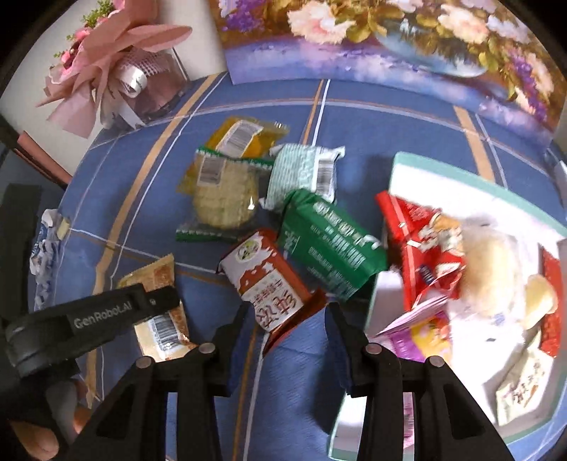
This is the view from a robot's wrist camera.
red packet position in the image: <422, 241>
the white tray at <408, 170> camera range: 6.2 in
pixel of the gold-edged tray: No gold-edged tray in view
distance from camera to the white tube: White tube not found
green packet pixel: <326, 241>
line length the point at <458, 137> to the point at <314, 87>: 8.0 in
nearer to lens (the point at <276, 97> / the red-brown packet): The red-brown packet
